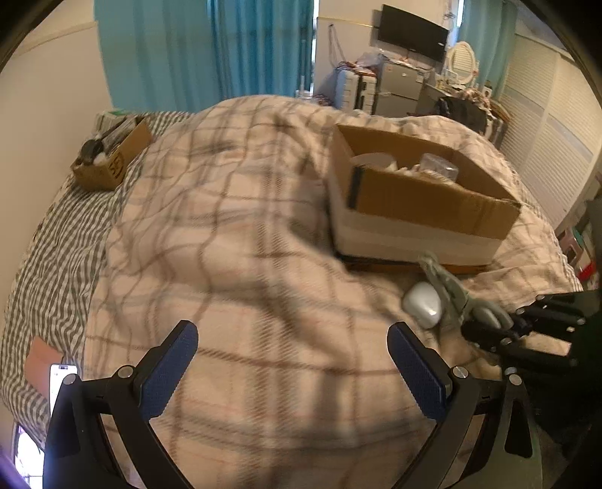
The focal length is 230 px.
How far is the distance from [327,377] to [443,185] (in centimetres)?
17.5

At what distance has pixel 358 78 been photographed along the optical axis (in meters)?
1.42

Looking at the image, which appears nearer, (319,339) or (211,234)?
(319,339)

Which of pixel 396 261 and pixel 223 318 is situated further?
pixel 396 261

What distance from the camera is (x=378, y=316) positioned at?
6.83 inches

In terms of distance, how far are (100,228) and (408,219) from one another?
1.664 ft

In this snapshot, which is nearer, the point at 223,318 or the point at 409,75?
the point at 223,318

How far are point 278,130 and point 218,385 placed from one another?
352mm

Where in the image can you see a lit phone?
(57, 383)

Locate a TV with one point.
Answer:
[412, 32]

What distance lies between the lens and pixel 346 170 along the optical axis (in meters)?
0.19

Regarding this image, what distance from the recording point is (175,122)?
1.762 ft

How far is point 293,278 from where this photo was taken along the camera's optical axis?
0.524 feet

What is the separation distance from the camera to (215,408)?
0.331ft

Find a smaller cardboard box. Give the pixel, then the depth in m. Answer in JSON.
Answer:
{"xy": [115, 156], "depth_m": 0.380}

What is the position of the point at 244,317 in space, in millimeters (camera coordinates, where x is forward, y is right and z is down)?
(140, -31, 39)

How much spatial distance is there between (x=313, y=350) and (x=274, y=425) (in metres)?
0.05

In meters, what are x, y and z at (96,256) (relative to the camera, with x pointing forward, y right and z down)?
(0.286, -0.336, 0.001)

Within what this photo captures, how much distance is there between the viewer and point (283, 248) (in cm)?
18.3

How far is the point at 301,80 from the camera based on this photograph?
1.79 metres
